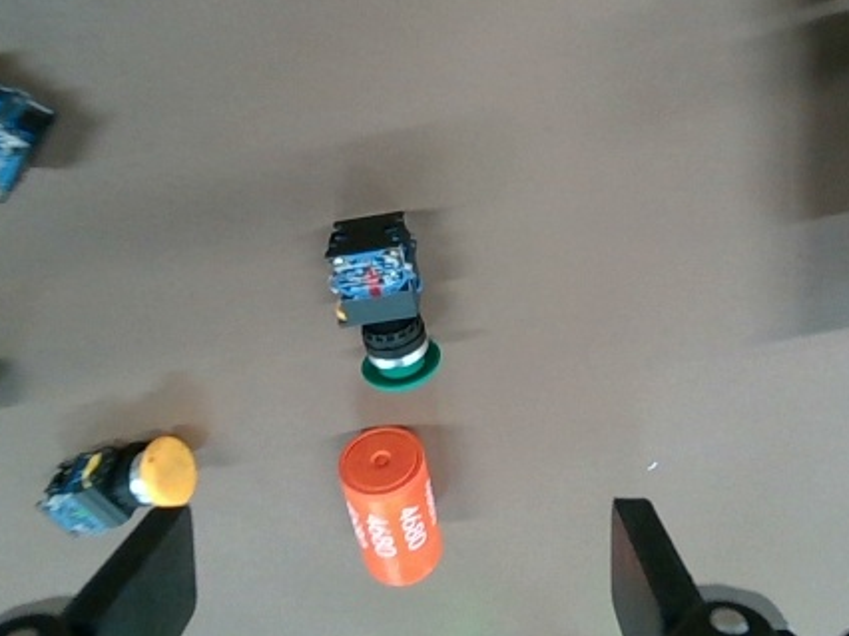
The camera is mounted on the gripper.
**If this image were displayed mirrored, would the orange-capped button at (120, 481) show up on the left or right half?
A: left
B: right**
B

**Should I advise someone starting from the green-capped button at (383, 294) to search to the left in the image for the orange-capped button at (120, 481)?
A: yes
B: no**
A

